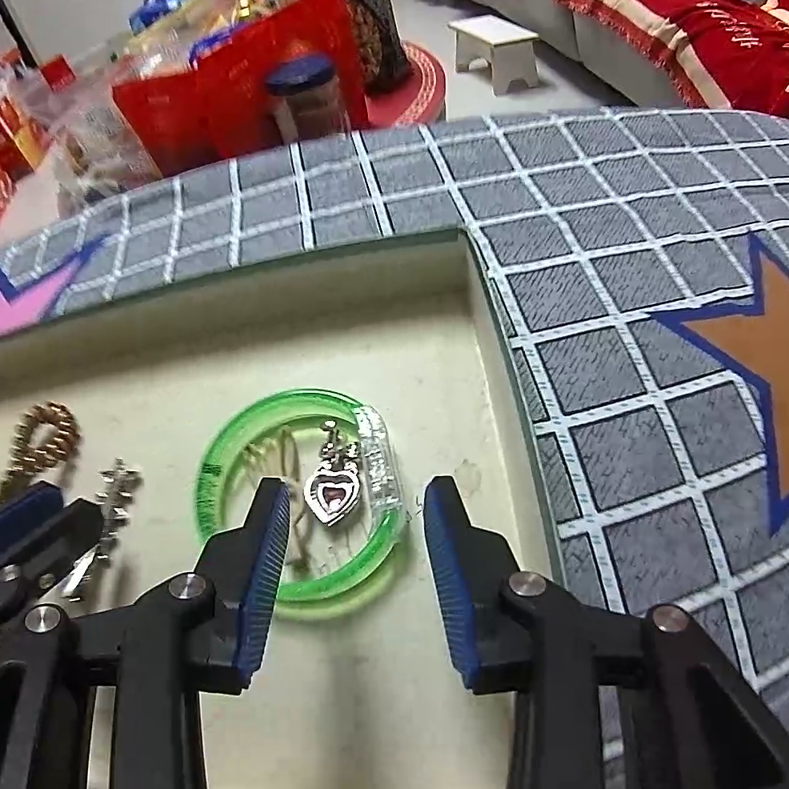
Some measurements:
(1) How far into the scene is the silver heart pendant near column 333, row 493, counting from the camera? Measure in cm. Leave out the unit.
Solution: 16.3
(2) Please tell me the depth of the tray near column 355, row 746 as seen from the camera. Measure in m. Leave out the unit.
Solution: 0.120
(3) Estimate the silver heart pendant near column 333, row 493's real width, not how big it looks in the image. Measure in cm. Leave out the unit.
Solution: 2.0
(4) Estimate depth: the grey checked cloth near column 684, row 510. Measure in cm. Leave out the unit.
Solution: 13.9
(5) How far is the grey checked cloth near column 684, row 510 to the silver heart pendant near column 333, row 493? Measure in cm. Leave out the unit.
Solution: 12.5
